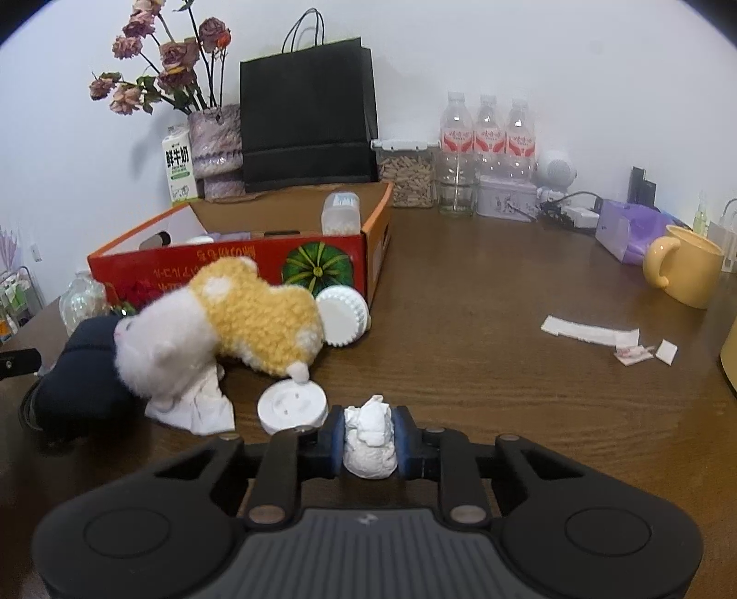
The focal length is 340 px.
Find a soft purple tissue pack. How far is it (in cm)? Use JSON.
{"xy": [628, 227], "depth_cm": 35.5}
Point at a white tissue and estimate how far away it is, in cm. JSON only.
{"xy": [203, 410], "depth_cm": 18.9}
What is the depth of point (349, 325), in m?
0.23
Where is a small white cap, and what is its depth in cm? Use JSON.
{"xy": [344, 308], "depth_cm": 23.0}
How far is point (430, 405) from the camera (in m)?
0.20
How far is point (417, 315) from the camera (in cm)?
28.2
